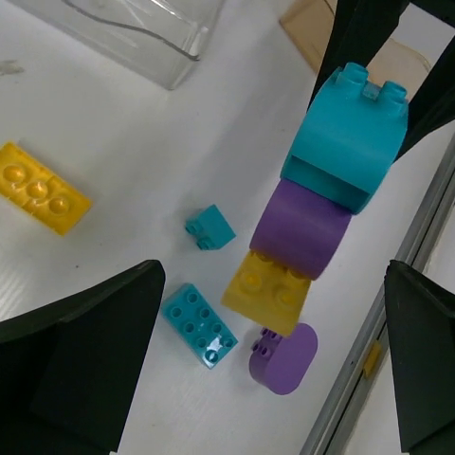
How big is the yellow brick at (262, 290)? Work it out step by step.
Real span ≈ 3.0 cm
Edge pixels: (234, 276), (300, 310)
Apparent span = √((300 - 234)² + (310 - 276)²) = 74 px
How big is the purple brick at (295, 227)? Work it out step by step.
Real span ≈ 3.0 cm
Edge pixels: (264, 211), (337, 248)
Apparent span = √((337 - 264)² + (248 - 211)²) = 82 px
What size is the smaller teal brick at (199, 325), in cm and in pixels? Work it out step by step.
Real span ≈ 6.5 cm
Edge pixels: (173, 294), (224, 356)
Apparent span = √((224 - 173)² + (356 - 294)²) = 80 px
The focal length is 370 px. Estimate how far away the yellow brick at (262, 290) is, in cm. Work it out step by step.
Depth = focal length · real span / apparent span = 370 · 3.0 / 74 = 15.0 cm
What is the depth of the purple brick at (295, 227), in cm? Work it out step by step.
Depth = focal length · real span / apparent span = 370 · 3.0 / 82 = 13.5 cm
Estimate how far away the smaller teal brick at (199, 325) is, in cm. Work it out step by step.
Depth = focal length · real span / apparent span = 370 · 6.5 / 80 = 30.1 cm
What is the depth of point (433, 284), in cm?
11.9
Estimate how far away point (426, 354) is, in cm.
10.4
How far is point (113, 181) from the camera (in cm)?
28.5
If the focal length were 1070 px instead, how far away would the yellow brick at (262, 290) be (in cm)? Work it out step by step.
Depth = focal length · real span / apparent span = 1070 · 3.0 / 74 = 43.4 cm
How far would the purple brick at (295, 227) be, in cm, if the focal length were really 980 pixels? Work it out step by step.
Depth = focal length · real span / apparent span = 980 · 3.0 / 82 = 35.9 cm
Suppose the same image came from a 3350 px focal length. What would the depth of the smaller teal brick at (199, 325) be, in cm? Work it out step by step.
Depth = focal length · real span / apparent span = 3350 · 6.5 / 80 = 272.2 cm
